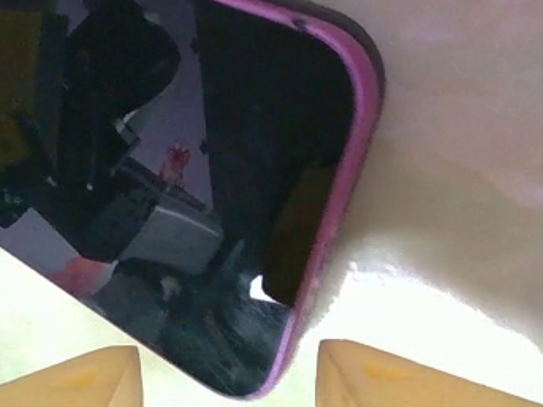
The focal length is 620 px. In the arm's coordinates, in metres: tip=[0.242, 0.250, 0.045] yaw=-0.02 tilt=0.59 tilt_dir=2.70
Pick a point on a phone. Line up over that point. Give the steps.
Phone: at (144, 121)
Going straight down, the gripper lands at: (281, 320)
Offset right in the image ≈ -0.026 m
Offset up in the image ≈ 0.034 m
Image right, in the arm's axes = (cos(yaw), sin(yaw)) = (cos(-0.02), sin(-0.02)) = (1.000, -0.020)
Image up, in the arm's axes = (-sin(yaw), cos(yaw)) = (0.020, 1.000)
Move = offset right × image right + offset up × image up = -0.026 × (1.000, -0.020) + 0.034 × (0.020, 1.000) = (-0.025, 0.035) m
Target = tip + move = (0.242, 0.250) + (-0.025, 0.035) = (0.217, 0.285) m
Distance to move = √((-0.025)² + 0.035²) = 0.043 m
Lined up to begin with (within 0.02 m)? 0.043 ≥ 0.02, so no
